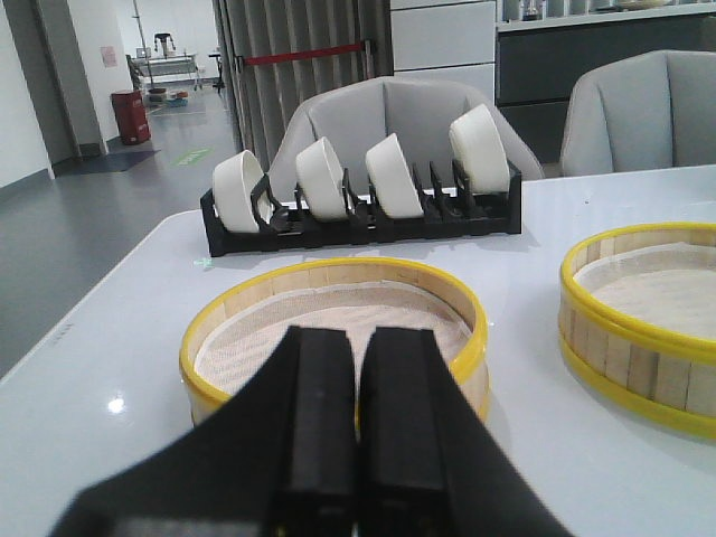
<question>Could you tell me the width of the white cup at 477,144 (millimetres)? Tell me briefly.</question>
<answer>About 55 mm across.</answer>
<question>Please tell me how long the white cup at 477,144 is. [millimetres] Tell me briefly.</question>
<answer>Looks like 108 mm.</answer>
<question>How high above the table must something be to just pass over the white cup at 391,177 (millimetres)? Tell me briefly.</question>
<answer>It reaches 115 mm.</answer>
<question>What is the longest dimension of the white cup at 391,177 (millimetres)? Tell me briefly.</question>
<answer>Roughly 103 mm at its longest.</answer>
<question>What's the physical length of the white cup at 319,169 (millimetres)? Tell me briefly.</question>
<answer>That's around 108 mm.</answer>
